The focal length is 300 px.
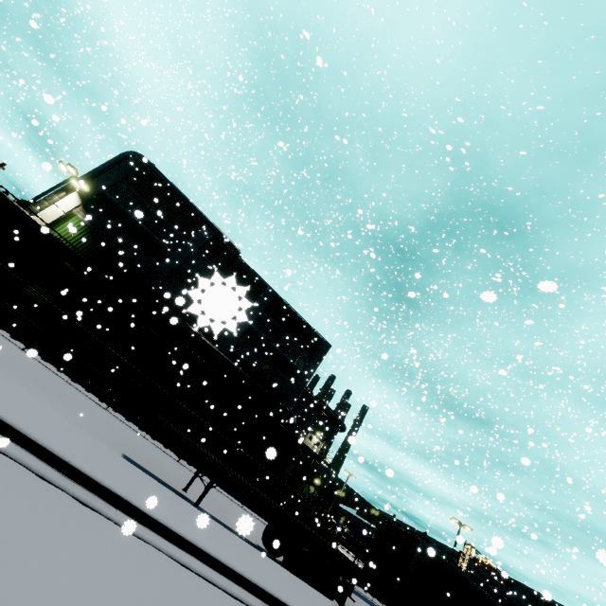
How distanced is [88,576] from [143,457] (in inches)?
380

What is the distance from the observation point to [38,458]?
16.7ft

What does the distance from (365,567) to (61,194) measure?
31.7 meters

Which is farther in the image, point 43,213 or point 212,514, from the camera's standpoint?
point 43,213

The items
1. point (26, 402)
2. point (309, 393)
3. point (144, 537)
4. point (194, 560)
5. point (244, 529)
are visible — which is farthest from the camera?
point (309, 393)

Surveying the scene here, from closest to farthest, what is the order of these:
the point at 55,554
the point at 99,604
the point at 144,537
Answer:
1. the point at 99,604
2. the point at 55,554
3. the point at 144,537

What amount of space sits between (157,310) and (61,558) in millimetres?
22929

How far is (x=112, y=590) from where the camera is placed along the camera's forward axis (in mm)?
3580

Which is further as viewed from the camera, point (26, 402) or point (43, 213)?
point (43, 213)

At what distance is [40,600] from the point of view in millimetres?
2781

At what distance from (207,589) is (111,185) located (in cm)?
2781

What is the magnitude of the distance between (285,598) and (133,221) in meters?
26.3

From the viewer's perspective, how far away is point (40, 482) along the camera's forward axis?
15.2 feet

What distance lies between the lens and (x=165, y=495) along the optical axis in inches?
296

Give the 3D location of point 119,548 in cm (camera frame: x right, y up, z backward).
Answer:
(-273, -367, -452)

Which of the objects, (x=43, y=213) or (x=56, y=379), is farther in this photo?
(x=43, y=213)

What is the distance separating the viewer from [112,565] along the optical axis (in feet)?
13.1

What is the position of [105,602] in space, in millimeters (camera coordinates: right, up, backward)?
(-2166, -3288, -3324)

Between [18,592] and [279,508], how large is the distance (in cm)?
966

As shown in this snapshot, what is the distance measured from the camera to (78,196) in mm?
23188

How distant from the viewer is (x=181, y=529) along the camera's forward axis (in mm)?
5984

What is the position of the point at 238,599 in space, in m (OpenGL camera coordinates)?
(-1.23, -5.62, -5.73)

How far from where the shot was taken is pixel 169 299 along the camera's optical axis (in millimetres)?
25062
